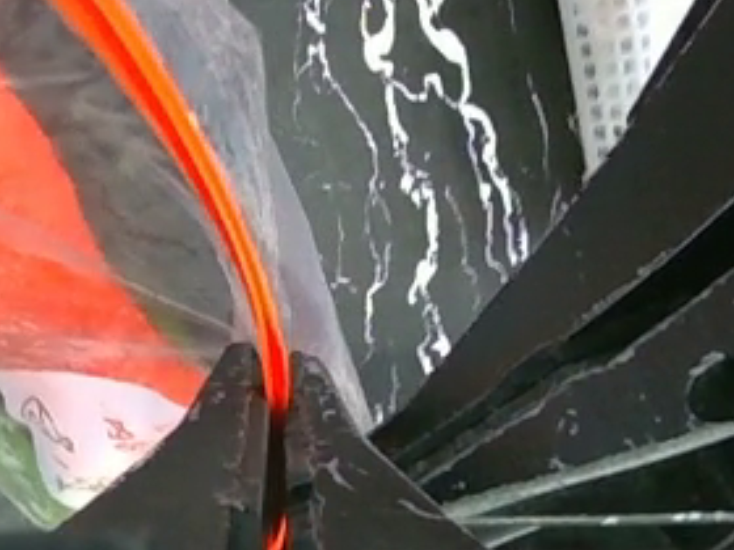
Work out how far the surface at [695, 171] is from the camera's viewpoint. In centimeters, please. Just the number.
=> 13.5
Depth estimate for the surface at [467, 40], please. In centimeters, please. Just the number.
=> 47.9
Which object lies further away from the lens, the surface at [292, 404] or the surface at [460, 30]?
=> surface at [460, 30]
